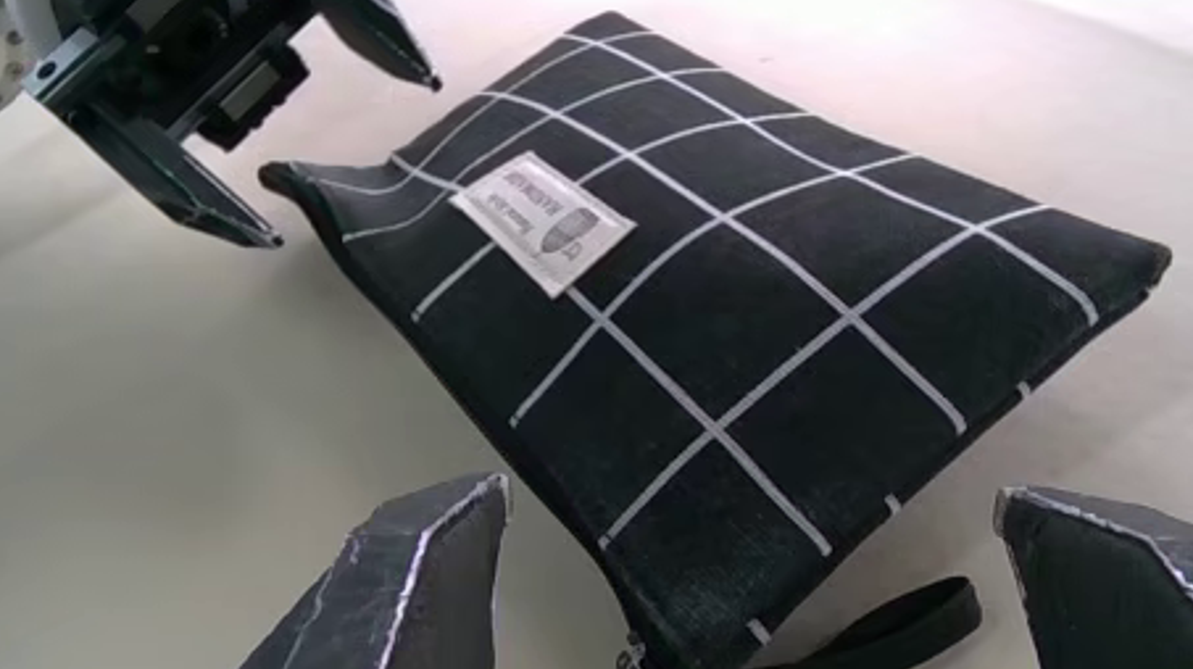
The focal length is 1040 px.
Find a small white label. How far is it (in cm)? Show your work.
Position in the image: (528, 206)
Edges: (507, 251), (572, 182)
Apparent span = √((572 − 507)² + (251 − 182)²) = 95 px
Physical span ≈ 2.4 cm
Depth = focal length × physical span / apparent span = 1040 × 2.4 / 95 = 26.3 cm
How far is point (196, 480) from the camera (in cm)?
27.4
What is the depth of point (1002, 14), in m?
0.32
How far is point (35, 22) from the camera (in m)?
0.26
